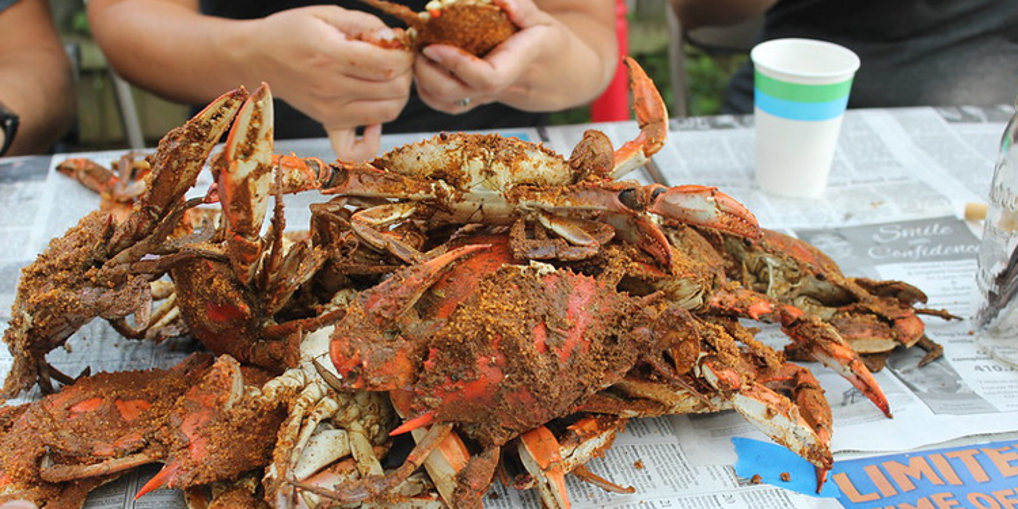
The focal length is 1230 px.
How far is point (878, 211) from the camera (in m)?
0.95
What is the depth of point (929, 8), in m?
1.10
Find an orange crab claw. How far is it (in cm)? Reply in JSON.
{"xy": [383, 311], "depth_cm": 59.9}
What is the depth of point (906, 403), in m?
0.75
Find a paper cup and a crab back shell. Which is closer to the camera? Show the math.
Paper cup: pixel (798, 111), depth ~ 93.7 cm
Crab back shell: pixel (479, 162), depth ~ 65.2 cm
Comparison: 65.2 < 93.7
Answer: crab back shell
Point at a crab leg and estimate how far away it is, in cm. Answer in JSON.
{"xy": [644, 201], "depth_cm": 64.9}
